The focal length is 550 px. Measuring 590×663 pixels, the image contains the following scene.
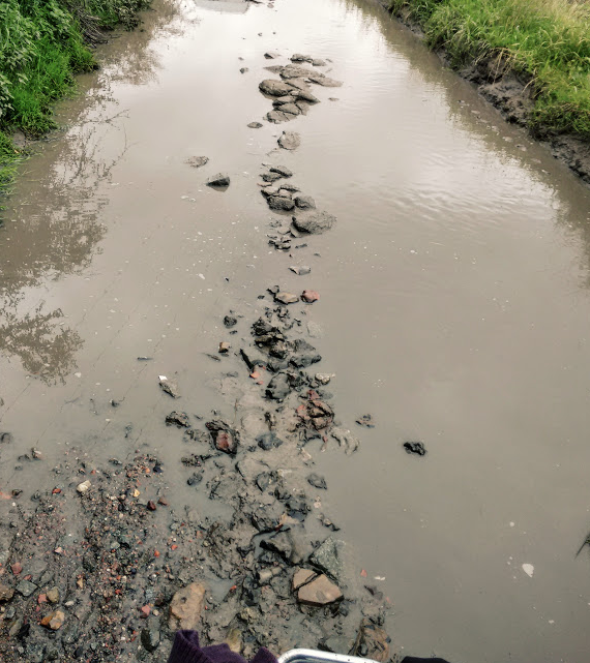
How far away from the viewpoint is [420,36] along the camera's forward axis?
36.2 ft

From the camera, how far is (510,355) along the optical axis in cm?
422

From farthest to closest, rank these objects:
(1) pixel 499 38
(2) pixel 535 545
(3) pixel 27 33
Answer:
(1) pixel 499 38 → (3) pixel 27 33 → (2) pixel 535 545

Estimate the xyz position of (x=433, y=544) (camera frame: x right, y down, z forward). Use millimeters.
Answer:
(746, 1150, 3011)

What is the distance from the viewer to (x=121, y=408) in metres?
3.50

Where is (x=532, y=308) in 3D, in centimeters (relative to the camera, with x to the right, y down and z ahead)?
(203, -20, 470)

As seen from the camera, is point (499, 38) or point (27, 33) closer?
point (27, 33)

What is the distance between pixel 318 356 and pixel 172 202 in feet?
8.29

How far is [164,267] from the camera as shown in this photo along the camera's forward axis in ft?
15.3

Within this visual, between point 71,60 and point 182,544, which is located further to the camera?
point 71,60

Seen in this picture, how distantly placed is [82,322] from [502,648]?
10.9 ft

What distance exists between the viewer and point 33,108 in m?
6.37

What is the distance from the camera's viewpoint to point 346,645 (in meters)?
2.54

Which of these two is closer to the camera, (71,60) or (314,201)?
(314,201)

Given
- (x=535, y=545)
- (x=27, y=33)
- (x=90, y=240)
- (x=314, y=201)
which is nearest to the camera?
(x=535, y=545)

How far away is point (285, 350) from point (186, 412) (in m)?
0.85

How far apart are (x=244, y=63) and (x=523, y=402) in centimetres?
769

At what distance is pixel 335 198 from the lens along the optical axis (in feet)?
19.3

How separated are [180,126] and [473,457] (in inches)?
215

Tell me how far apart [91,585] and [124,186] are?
4.12 metres

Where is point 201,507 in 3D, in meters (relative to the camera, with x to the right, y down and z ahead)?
(-0.51, 0.95, 3.01)

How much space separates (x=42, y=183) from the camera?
5.55 metres

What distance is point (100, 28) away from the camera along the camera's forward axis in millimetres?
9616
